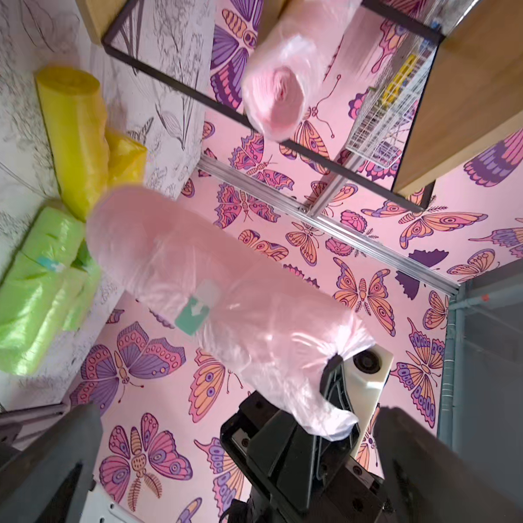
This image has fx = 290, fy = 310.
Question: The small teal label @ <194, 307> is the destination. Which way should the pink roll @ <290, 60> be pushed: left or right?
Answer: left

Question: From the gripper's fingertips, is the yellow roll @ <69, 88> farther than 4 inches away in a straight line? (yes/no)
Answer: Yes

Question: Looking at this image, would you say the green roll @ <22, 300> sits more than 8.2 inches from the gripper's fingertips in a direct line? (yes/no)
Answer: Yes

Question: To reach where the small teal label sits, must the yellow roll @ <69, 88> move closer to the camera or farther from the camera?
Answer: closer

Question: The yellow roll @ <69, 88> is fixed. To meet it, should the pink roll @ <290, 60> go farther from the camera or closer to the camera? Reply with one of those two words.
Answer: farther

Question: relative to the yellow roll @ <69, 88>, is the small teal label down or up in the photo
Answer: down

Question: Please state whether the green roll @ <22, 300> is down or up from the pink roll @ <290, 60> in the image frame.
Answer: down

